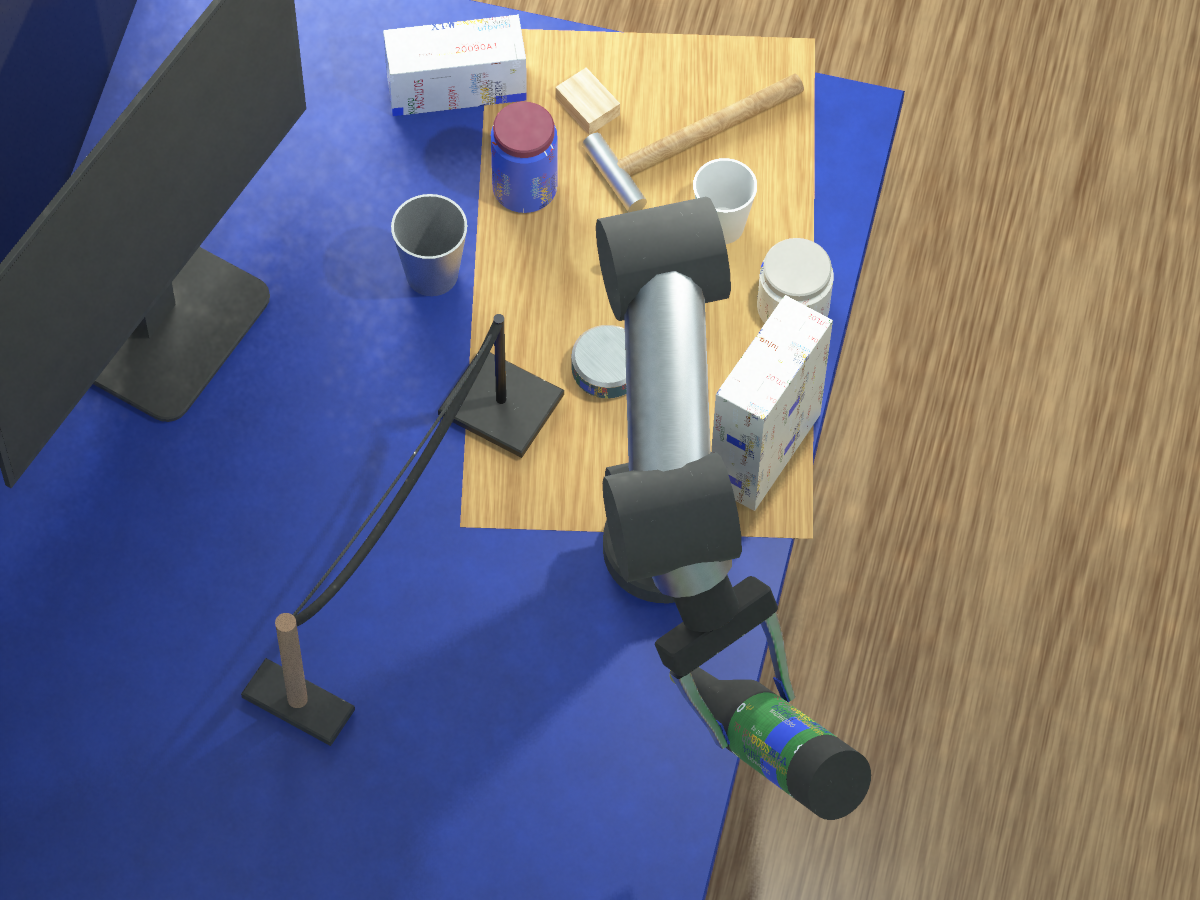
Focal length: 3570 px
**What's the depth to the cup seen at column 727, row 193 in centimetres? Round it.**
430cm

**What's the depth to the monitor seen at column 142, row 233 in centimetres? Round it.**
402cm

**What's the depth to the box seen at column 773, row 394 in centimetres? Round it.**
395cm

